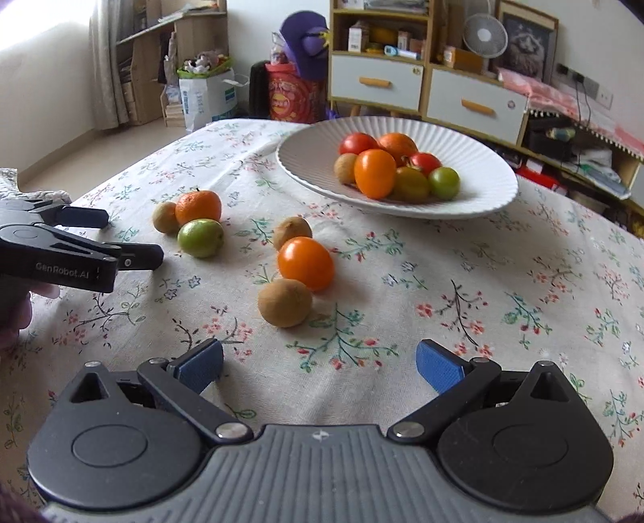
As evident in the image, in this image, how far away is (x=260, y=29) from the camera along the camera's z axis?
1.18 m

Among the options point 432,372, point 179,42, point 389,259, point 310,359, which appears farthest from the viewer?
point 179,42

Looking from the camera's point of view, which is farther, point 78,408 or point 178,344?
point 178,344

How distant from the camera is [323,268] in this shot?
0.17 m

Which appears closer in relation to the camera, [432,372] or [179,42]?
[432,372]

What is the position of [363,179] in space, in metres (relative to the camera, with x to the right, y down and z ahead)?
(0.032, -0.069, 0.210)

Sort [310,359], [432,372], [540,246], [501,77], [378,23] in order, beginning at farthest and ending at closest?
1. [378,23]
2. [501,77]
3. [540,246]
4. [310,359]
5. [432,372]

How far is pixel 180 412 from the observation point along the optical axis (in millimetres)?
61

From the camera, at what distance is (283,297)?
0.15 meters

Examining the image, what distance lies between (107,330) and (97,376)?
113mm

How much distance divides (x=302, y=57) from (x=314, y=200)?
1.15 metres

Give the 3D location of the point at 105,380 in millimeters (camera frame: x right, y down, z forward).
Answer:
(-61, 31, 65)

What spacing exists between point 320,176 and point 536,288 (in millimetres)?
192

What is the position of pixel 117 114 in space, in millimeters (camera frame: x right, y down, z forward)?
(-1459, -1150, 1572)

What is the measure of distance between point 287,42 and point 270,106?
0.36 metres

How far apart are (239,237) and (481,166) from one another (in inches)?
9.04

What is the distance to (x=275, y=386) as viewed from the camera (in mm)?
137

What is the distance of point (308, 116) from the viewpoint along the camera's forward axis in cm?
127.0

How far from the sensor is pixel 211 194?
8.37 inches

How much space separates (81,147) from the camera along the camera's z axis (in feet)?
5.07

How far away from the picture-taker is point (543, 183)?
2.868 ft

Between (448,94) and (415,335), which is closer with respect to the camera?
(415,335)

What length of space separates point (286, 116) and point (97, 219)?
1.23 metres
